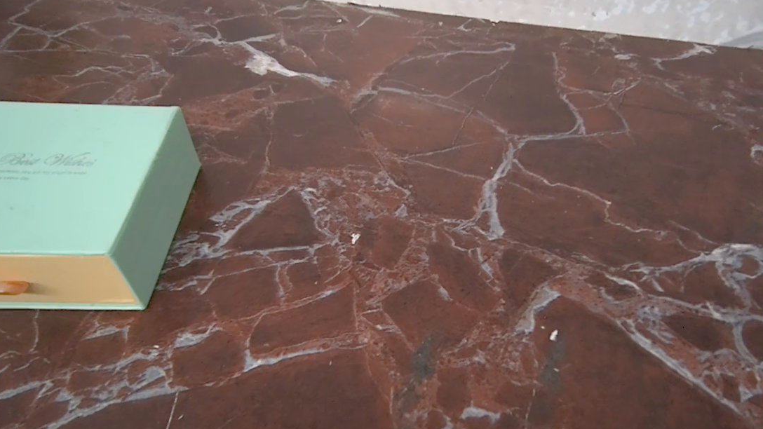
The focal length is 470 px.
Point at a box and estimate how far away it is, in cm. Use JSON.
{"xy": [38, 219], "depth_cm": 18.5}
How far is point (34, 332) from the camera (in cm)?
19.5
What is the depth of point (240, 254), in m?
0.226
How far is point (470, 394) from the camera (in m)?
0.188
